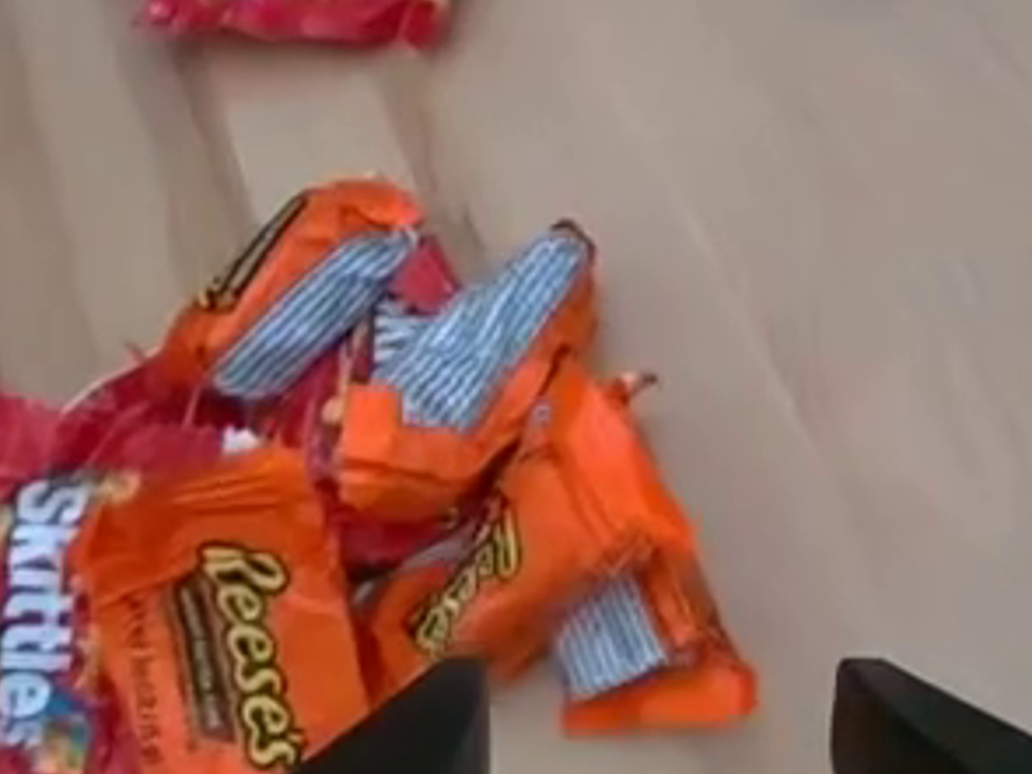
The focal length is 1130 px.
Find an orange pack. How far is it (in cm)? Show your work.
Location: (201, 558)
Edges: (102, 670), (344, 601)
Span in pixels = √((344 - 102)² + (670 - 601)²) = 252 px
Actual span ≈ 5.0 cm
Distance from the camera = focal length × actual span / span in pixels = 1130 × 5.0 / 252 = 22.4 cm
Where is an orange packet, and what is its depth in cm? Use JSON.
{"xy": [582, 513], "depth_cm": 20.8}
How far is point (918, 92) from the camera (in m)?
0.253
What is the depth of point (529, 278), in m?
0.226
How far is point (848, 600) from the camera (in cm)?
22.5
